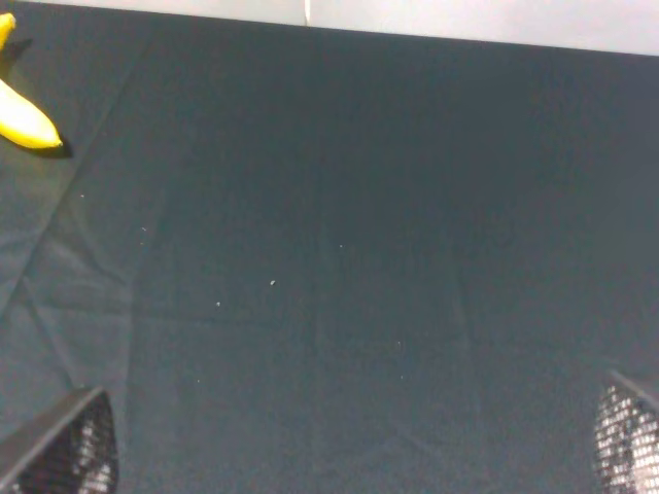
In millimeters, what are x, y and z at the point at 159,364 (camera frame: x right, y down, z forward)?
(-108, 73, 402)

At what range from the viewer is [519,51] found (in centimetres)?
64.6

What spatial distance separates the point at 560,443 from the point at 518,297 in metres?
0.11

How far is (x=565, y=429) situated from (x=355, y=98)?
347 millimetres

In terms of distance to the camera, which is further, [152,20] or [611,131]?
[152,20]

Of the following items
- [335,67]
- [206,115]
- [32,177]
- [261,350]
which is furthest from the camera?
[335,67]

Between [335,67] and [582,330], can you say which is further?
[335,67]

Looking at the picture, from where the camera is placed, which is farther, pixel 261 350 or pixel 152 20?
pixel 152 20

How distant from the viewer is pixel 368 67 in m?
0.62

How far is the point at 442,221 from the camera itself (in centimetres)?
49.1

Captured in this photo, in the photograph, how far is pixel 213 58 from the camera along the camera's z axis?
0.62m

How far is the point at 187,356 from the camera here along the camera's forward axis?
407 millimetres

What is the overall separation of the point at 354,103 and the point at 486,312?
0.812ft

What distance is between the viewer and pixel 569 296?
448 millimetres

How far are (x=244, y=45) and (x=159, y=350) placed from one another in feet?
1.17

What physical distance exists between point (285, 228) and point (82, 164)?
7.13 inches

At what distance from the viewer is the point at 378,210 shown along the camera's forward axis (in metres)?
0.50

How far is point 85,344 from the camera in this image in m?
0.41

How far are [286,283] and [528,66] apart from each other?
36.3 cm

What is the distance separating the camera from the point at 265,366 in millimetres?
404

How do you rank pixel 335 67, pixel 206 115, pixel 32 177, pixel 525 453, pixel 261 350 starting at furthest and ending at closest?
pixel 335 67, pixel 206 115, pixel 32 177, pixel 261 350, pixel 525 453

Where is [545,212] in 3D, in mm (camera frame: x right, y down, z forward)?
(175, -31, 501)

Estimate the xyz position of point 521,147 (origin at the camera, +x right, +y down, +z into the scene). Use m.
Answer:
(0.172, -0.091, 0.550)
